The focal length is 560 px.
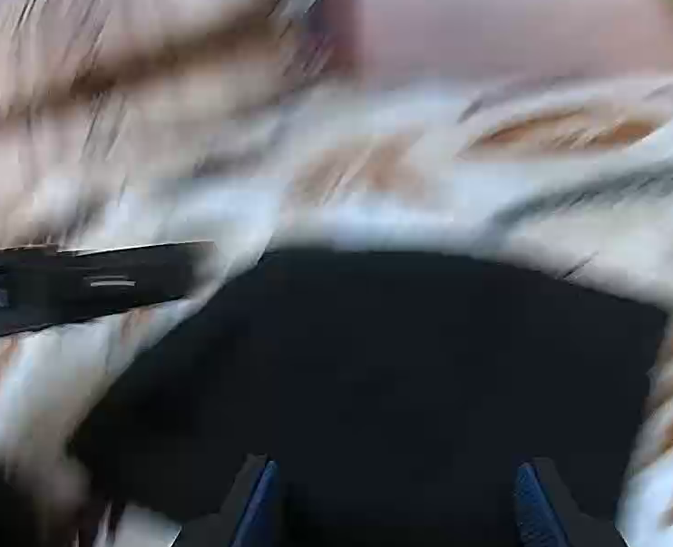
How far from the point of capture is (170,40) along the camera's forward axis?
560 millimetres

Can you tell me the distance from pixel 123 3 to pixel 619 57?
1.844 ft

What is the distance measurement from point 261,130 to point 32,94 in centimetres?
28.2

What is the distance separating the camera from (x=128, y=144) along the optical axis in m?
0.613

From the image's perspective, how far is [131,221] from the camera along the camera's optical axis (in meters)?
0.468

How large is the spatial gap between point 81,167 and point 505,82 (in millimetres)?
477

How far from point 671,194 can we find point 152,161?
0.514 m

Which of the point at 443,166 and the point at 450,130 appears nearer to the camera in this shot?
the point at 443,166

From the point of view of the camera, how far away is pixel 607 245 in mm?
274

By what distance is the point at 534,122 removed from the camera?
1.482ft

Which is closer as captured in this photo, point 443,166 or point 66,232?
point 443,166

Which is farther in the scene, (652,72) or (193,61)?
(193,61)

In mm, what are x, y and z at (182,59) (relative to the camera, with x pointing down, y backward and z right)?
(-259, -623, -188)

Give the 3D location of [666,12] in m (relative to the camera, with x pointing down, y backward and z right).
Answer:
(-0.300, -0.490, 0.351)

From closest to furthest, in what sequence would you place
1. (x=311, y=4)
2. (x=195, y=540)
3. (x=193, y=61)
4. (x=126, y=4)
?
(x=195, y=540), (x=126, y=4), (x=193, y=61), (x=311, y=4)

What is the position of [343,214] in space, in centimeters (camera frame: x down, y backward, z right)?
(-4.0, -37.6, 0.4)

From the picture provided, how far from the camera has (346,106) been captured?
612 mm

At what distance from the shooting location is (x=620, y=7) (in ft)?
1.712

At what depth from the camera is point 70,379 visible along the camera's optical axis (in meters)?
0.301

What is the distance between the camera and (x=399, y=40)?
0.713 metres

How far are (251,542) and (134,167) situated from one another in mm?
562

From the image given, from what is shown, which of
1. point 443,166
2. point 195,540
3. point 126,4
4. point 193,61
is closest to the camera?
point 195,540

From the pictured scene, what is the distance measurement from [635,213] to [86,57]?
56.2 centimetres
